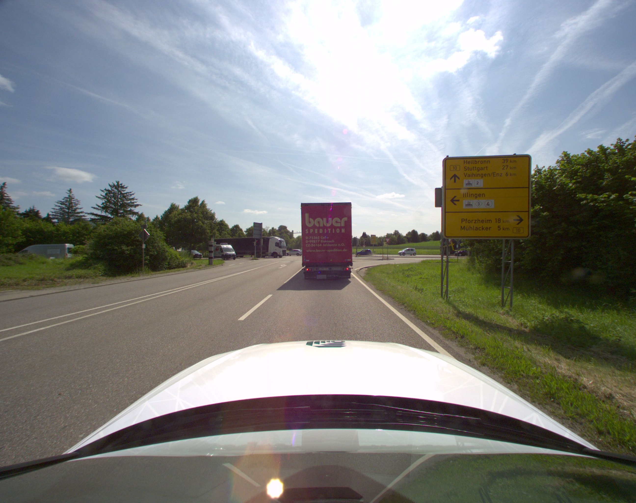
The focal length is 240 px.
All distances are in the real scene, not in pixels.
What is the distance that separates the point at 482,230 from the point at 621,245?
3.63 meters

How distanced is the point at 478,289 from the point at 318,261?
6.98 metres

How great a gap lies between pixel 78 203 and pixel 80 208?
1.20 meters

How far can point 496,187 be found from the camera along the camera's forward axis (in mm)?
7274

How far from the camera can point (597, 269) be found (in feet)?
22.6

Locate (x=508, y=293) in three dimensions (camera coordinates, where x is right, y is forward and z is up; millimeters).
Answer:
(6631, 8476, -1520)

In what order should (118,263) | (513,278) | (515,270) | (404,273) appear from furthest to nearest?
(118,263), (404,273), (515,270), (513,278)

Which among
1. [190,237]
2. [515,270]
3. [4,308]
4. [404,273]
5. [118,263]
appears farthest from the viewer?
[190,237]

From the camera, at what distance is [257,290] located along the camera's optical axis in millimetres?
9370

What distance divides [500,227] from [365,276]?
766cm

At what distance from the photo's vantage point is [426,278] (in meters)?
13.8

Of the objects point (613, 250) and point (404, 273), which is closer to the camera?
point (613, 250)

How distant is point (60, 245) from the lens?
31450 mm

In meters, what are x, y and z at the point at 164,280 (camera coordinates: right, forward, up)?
(-8.57, 12.94, -1.61)

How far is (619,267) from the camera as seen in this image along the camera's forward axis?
21.9 ft

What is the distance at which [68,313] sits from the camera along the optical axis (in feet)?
19.7

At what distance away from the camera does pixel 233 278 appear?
13.5 m

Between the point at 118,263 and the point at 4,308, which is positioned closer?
the point at 4,308

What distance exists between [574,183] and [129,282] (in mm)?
19454

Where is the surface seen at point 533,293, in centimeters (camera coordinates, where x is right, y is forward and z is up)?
(737, 831, -148)

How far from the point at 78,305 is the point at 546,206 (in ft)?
50.6

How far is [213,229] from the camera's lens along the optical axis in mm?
38860

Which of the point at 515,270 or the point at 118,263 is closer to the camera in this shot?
the point at 515,270
